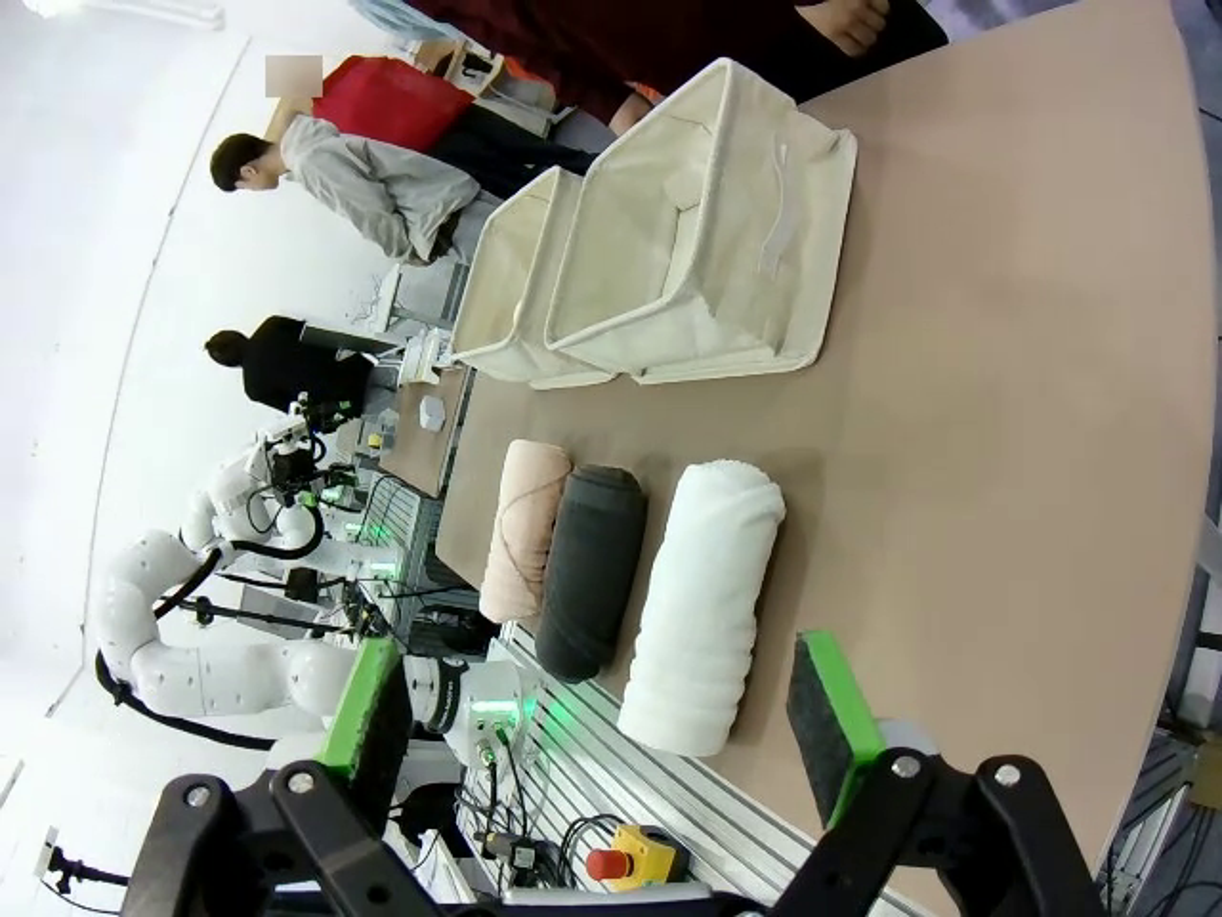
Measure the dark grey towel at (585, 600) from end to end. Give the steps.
Real size ≈ 20.7 cm
Edges: (570, 680), (611, 468)
Apparent size = √((611 − 570)² + (680 − 468)²) = 216 px
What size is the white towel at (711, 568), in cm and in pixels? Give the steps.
Real size ≈ 21.1 cm
Edges: (670, 752), (736, 463)
Apparent size = √((736 − 670)² + (752 − 463)²) = 296 px
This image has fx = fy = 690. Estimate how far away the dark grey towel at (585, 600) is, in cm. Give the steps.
Depth = focal length × real size / apparent size = 690 × 20.7 / 216 = 66.1 cm
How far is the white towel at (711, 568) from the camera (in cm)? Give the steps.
Depth = focal length × real size / apparent size = 690 × 21.1 / 296 = 49.2 cm
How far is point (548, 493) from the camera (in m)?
0.807
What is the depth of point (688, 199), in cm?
70.6
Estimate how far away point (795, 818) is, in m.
0.424
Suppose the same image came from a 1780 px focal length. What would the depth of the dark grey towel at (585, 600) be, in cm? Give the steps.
Depth = focal length × real size / apparent size = 1780 × 20.7 / 216 = 170.6 cm
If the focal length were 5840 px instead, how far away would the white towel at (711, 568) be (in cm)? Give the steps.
Depth = focal length × real size / apparent size = 5840 × 21.1 / 296 = 416.3 cm
